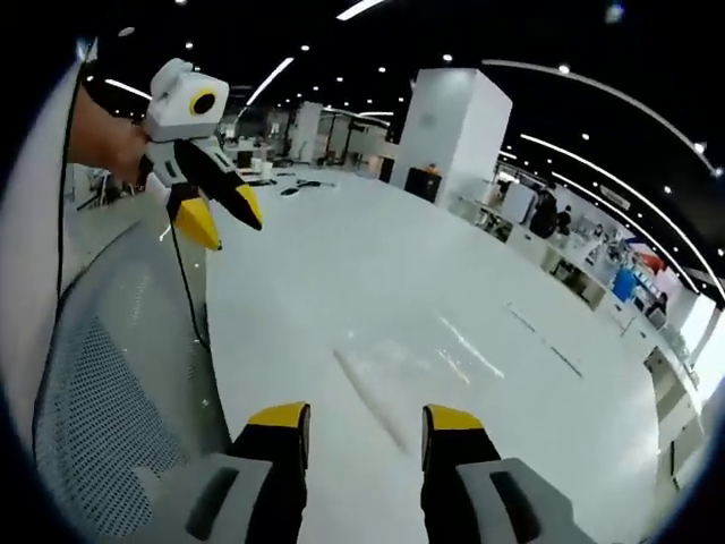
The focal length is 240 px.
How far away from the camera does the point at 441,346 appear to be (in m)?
0.346

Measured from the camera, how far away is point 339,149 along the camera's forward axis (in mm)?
6173

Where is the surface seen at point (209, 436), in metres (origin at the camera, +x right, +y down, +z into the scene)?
(-0.156, 0.148, 0.171)

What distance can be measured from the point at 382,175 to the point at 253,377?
153.80 inches

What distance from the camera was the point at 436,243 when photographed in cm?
73.4

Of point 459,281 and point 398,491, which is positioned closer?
point 398,491

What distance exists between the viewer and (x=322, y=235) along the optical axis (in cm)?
59.0

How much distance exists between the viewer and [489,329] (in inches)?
16.16

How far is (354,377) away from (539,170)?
23.597 ft

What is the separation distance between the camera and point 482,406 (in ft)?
0.862

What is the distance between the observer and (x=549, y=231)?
185.6cm

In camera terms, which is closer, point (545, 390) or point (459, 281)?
point (545, 390)

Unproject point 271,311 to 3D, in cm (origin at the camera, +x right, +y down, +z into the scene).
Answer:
(-13.5, 2.9, 33.3)

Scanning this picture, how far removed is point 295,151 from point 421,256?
22.001 ft

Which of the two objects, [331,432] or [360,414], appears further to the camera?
[360,414]

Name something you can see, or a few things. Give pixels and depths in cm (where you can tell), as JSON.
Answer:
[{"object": "bag", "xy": [419, 364], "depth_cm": 31.0}, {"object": "chair", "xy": [113, 385]}]

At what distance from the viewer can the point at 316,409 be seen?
0.227 meters

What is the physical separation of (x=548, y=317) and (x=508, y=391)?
1.221ft
